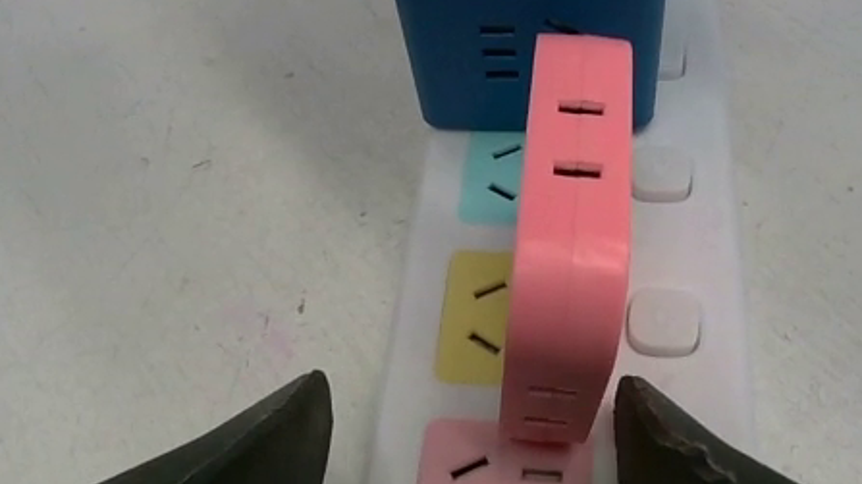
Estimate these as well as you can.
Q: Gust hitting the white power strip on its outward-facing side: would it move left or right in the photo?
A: Left
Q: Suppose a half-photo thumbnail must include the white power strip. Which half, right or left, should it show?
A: Right
